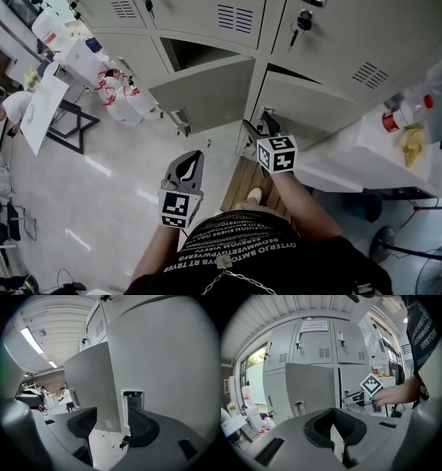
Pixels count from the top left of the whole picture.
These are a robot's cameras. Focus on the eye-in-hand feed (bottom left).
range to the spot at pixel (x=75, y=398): 23.1 cm
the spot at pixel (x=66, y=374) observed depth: 21.8 cm
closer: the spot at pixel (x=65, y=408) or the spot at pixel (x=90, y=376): the spot at pixel (x=90, y=376)
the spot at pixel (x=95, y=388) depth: 19.2 cm
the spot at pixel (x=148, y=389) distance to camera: 9.2 cm
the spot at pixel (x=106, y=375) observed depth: 17.2 cm
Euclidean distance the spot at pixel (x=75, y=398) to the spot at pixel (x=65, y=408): 300.7 cm
